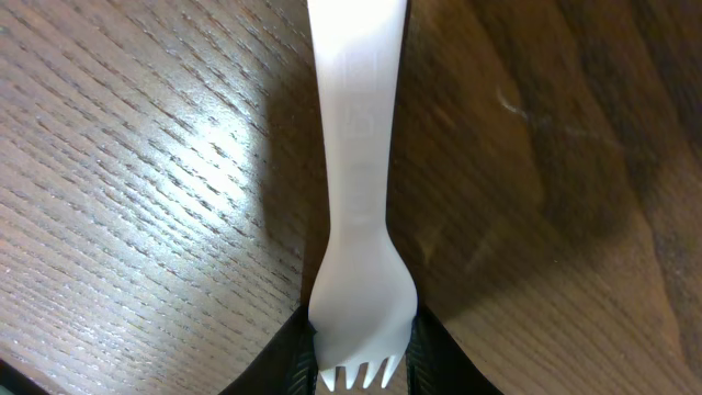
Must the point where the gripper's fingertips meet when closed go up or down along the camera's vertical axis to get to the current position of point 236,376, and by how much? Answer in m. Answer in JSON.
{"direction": "down", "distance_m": 0.020}

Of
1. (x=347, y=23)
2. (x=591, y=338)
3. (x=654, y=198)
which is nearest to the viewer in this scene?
(x=347, y=23)

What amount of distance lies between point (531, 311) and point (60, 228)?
0.396 ft

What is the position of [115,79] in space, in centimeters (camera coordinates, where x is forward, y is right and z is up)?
(6.7, -4.5, 2.3)

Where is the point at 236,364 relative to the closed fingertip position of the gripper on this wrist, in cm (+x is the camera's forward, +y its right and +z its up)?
(0.9, -3.4, -1.5)

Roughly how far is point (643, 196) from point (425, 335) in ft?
0.201

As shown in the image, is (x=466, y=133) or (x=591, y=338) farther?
(x=591, y=338)

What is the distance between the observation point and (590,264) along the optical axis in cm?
9.2

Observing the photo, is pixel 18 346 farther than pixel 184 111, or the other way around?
pixel 18 346

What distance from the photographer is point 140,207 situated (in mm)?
80

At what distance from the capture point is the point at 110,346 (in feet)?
0.324

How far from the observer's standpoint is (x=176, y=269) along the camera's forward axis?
8.8 centimetres

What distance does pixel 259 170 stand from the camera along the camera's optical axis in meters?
0.077

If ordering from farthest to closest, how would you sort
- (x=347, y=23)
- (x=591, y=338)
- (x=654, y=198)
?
(x=591, y=338), (x=654, y=198), (x=347, y=23)

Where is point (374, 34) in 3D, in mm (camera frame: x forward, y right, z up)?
(64, 4, 29)

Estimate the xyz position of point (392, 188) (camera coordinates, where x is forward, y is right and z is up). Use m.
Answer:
(0.080, 0.009, 0.002)

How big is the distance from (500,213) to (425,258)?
0.021 meters

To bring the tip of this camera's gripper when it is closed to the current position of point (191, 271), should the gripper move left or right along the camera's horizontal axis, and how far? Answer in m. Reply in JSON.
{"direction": "left", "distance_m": 0.039}

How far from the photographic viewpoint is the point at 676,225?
87mm

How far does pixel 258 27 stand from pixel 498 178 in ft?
0.191

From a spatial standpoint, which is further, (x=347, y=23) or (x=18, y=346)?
(x=18, y=346)

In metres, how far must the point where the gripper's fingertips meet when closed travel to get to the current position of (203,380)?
0.050

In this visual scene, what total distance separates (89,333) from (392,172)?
0.305ft

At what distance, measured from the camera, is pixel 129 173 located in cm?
7.6

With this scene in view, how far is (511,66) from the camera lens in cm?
6.9

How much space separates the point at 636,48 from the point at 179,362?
0.135m

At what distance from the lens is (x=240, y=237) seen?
0.276 ft
